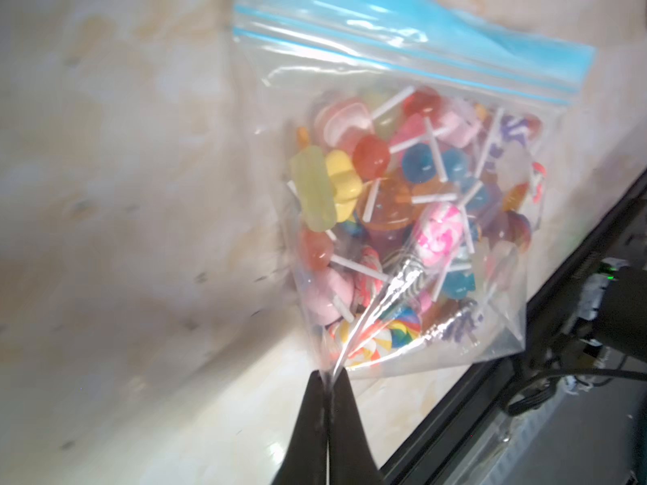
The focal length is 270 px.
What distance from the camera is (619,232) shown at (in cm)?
22.5

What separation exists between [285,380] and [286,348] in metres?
0.015

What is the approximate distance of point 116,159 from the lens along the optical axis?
0.080 m

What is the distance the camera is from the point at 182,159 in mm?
87

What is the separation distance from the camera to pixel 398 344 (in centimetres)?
12.7

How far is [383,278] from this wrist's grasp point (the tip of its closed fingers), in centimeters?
4.6

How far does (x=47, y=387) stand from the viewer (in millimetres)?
86

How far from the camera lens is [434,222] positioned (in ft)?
0.381

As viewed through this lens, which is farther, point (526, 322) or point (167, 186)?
point (526, 322)

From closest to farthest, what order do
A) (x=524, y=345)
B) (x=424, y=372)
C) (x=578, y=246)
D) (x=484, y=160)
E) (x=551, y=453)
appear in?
(x=484, y=160) < (x=424, y=372) < (x=524, y=345) < (x=578, y=246) < (x=551, y=453)

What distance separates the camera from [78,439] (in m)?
0.093

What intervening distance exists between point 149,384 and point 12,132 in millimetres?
83

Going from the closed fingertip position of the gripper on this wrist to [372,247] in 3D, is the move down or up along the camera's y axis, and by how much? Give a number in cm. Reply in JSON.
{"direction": "up", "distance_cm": 4.6}

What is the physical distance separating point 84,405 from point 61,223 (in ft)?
0.189

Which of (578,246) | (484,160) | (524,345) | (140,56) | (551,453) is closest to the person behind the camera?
(140,56)

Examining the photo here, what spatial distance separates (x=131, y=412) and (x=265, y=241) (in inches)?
2.92

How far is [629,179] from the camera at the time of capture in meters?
0.236

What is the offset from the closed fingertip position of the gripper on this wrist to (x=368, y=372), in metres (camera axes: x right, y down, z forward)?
(0.024, 0.016, 0.047)

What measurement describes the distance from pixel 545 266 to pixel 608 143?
0.339ft

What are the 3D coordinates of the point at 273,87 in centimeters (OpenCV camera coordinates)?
(-1.7, -5.0, 9.2)

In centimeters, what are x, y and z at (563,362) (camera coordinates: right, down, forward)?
(18.4, 8.6, 21.1)

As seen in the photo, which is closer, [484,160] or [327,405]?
[327,405]

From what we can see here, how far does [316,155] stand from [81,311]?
9.0 centimetres

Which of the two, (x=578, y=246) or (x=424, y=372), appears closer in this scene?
(x=424, y=372)

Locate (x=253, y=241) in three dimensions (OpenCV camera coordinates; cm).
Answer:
(-2.7, -0.1, 10.3)

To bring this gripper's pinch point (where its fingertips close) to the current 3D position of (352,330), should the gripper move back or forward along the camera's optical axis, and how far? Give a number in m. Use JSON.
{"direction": "forward", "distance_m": 0.019}

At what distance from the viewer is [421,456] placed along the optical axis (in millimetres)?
181
